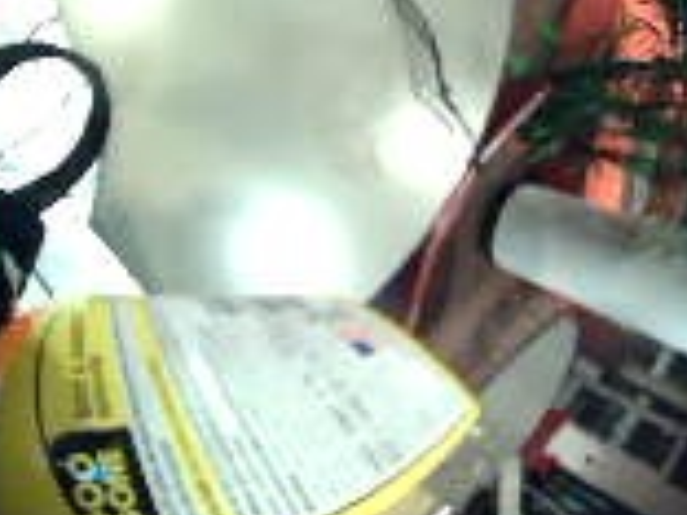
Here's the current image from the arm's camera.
In terms of distance to the camera, between pixel x=460, y=138 and pixel x=288, y=200 the larger belongs to pixel x=460, y=138.
In this photo, of pixel x=134, y=90 and pixel x=306, y=129, the more distant one is pixel x=306, y=129.
Pixel x=482, y=81 lies at roughly thirty-five centimetres from the camera.
